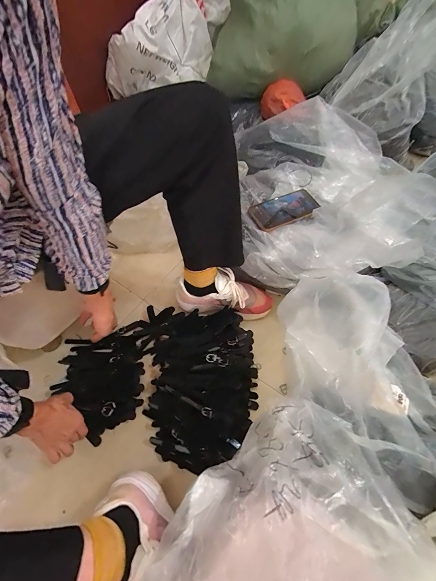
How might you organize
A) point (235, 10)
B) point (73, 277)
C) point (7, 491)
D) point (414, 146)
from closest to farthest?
point (73, 277) → point (7, 491) → point (235, 10) → point (414, 146)

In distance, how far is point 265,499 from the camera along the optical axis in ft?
1.07

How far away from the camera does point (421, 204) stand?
62.4 centimetres

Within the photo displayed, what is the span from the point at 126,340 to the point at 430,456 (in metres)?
0.61

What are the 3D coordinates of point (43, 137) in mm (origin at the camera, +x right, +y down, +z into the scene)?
(-143, -125, 218)

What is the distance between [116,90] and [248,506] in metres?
1.46

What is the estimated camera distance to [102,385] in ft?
1.81

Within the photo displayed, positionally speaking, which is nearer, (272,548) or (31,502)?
(272,548)

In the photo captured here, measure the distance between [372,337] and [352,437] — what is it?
168mm

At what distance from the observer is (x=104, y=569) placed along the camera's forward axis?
1.126 ft

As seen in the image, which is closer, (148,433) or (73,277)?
(73,277)

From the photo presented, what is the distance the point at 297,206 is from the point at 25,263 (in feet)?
1.77

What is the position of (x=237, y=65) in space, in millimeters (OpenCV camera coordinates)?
(72, -831, 983)

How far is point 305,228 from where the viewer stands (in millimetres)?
567

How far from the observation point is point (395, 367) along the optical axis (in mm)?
547

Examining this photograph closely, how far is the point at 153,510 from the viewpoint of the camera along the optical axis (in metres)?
0.42

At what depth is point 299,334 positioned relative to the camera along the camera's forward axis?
0.39 meters

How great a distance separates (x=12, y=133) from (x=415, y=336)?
716mm

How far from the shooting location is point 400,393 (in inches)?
20.08

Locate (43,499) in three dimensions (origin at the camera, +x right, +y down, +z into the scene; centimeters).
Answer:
(-30.4, 36.3, 46.3)

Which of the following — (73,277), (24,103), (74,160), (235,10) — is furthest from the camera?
(235,10)

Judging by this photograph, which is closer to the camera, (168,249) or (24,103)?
(24,103)

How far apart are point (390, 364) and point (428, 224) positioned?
0.38 m
